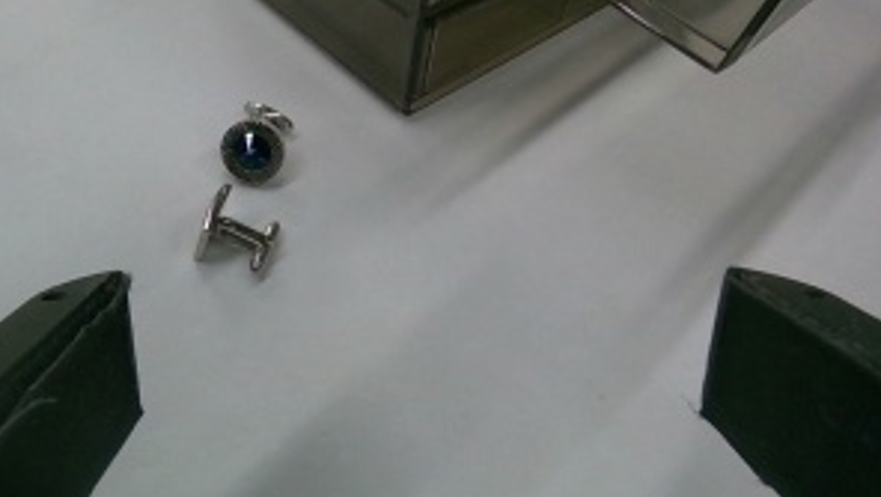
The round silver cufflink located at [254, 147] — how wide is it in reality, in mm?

16

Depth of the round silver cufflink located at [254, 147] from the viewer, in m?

0.183

